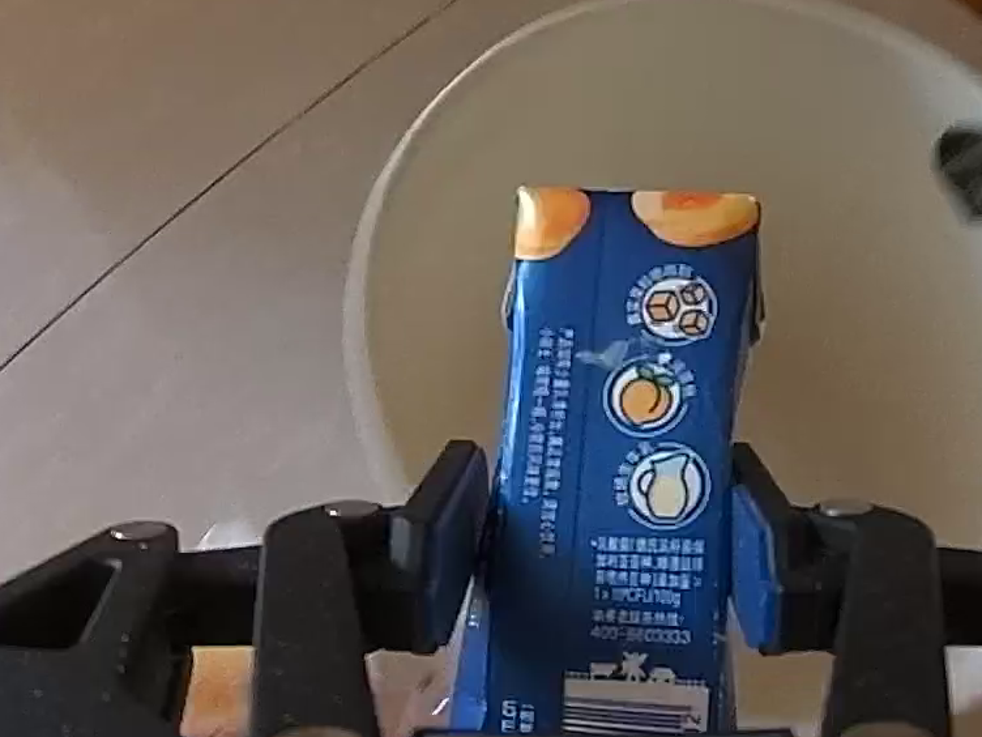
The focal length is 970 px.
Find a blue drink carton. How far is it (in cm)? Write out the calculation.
Position in the image: (601, 591)
Opposite edges: (497, 455), (729, 471)
Apparent size = sqrt((729 - 497)^2 + (471 - 455)^2) = 233 px
Actual size: about 3.0 cm
Distance = focal length * actual size / apparent size = 970 * 3.0 / 233 = 12.5 cm
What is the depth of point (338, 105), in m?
0.605
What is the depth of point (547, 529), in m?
0.122
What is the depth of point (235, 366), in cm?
50.8
